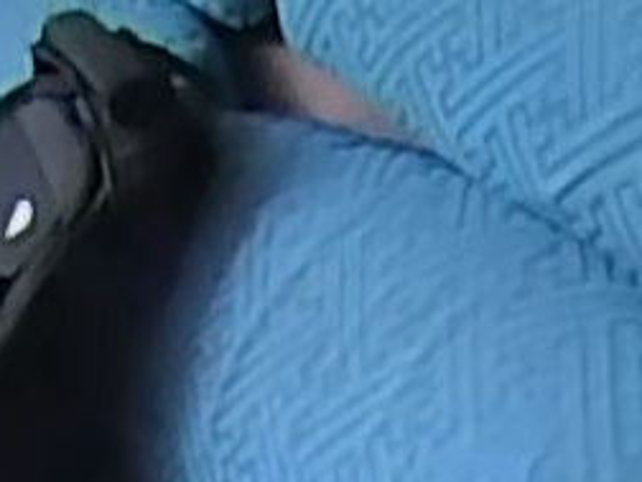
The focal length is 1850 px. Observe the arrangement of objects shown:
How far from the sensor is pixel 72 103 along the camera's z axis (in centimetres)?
150.4

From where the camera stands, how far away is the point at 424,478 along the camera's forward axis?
1.112 metres

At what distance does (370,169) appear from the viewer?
53.67 inches

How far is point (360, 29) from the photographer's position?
1.412 meters

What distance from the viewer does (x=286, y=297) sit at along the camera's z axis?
1290 millimetres

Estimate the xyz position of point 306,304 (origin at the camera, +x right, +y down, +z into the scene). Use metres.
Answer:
(-0.010, 0.044, 1.281)

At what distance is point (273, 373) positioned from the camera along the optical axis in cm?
124.9

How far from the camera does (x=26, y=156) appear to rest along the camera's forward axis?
1521 millimetres

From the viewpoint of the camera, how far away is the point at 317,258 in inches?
51.10

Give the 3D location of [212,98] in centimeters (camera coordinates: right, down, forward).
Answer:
(-9.2, -12.1, 159.3)

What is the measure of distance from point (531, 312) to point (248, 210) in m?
0.305

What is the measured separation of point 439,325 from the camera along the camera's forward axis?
1.180 m

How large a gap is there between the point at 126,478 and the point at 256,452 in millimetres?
224

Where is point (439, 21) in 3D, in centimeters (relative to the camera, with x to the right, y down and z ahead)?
(8.5, -15.7, 134.3)

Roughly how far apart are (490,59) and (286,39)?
0.377 metres
